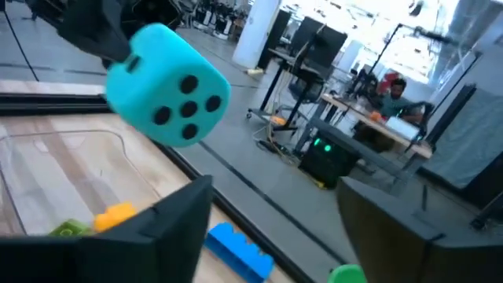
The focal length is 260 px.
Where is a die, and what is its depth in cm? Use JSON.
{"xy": [168, 90], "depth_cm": 20.4}
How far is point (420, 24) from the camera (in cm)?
439.2
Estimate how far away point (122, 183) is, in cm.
52.2
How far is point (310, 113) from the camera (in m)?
4.057
